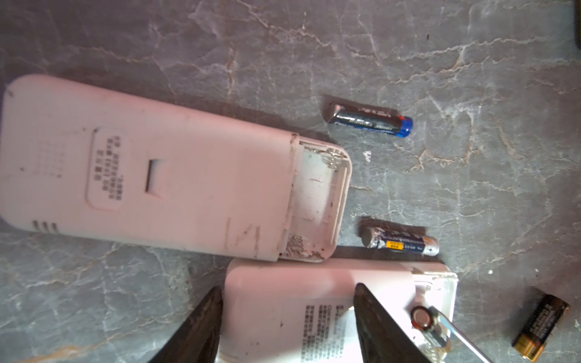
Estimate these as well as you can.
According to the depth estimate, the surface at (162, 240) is 81 mm from the camera.
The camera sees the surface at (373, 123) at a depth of 98 mm.
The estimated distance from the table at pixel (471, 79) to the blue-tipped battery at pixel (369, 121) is 72 mm.
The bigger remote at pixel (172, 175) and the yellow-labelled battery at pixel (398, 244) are 111 mm apart.
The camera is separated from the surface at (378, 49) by 104 mm.
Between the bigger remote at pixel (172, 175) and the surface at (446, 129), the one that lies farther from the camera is the surface at (446, 129).
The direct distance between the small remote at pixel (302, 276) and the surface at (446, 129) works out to 110 mm.
